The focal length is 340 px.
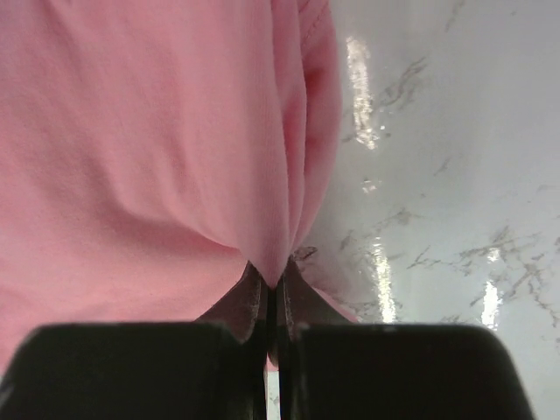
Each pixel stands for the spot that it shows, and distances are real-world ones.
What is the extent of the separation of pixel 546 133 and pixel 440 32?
0.061m

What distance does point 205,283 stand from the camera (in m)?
0.169

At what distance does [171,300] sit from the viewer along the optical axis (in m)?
0.181

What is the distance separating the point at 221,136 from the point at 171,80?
0.091 ft

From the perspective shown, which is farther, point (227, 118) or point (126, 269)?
point (126, 269)

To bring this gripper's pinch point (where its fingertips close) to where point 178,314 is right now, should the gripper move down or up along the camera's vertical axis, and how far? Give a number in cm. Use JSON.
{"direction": "down", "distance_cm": 3.7}

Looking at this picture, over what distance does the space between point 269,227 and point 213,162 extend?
0.036 meters

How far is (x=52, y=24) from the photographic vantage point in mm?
122

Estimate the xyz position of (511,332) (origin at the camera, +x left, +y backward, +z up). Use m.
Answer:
(-0.136, -0.197, -0.071)

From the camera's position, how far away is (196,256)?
6.28 inches

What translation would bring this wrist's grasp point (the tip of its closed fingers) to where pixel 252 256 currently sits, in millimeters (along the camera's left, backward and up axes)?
(8, 22, 4)

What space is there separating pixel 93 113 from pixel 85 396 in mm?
133

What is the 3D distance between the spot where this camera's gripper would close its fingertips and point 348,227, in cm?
4.0

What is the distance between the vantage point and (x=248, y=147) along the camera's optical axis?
0.123 metres

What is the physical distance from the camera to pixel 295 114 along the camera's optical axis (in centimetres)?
11.8

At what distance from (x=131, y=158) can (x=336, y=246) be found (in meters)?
0.102

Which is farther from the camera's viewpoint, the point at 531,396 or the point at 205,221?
the point at 531,396

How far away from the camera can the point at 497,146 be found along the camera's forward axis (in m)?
0.136

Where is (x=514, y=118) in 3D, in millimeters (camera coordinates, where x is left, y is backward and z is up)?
(-91, -130, 36)

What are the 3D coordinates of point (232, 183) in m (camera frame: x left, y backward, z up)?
(0.018, -0.132, 0.011)

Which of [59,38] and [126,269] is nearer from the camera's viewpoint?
[59,38]

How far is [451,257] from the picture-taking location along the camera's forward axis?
0.554 feet

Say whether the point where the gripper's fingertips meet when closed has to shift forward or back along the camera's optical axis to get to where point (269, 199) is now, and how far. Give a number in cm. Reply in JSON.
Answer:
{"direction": "back", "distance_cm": 2.9}

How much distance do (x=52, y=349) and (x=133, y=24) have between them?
121 millimetres

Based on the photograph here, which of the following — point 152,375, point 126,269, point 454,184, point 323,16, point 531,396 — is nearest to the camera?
point 152,375

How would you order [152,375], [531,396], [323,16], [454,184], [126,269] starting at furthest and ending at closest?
1. [531,396]
2. [126,269]
3. [454,184]
4. [323,16]
5. [152,375]

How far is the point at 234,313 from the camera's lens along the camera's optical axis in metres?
0.082
